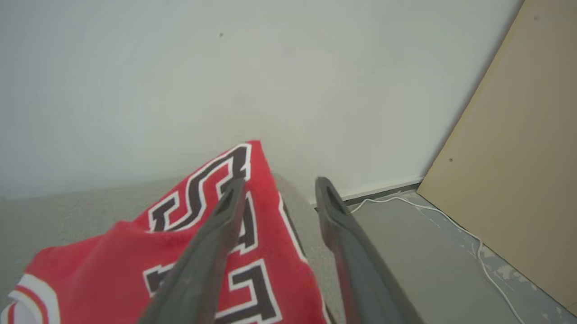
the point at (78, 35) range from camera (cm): 29.2
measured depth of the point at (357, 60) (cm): 46.3
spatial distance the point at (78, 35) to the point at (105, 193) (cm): 22.5
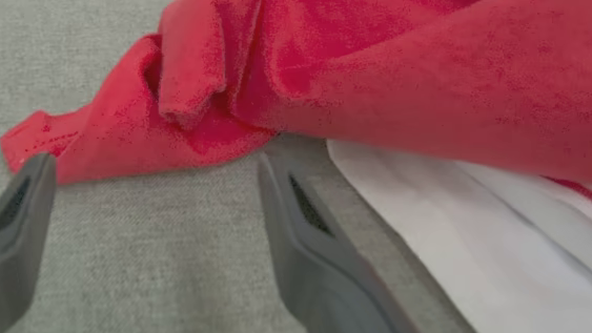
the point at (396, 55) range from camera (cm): 15.3
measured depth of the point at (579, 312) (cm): 17.2
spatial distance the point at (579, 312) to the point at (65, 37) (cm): 19.4
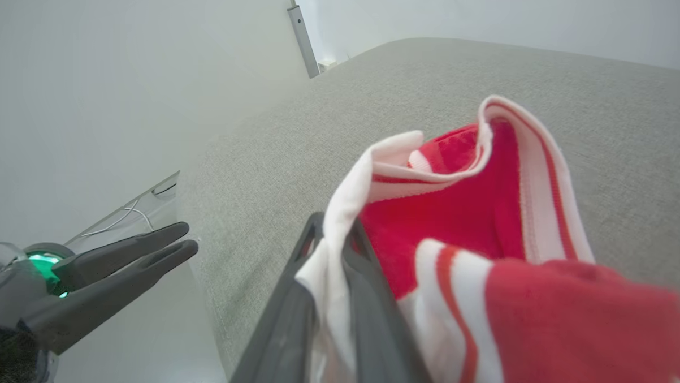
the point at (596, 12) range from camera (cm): 38.1
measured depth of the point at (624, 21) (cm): 35.9
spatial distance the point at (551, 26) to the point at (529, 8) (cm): 4.9
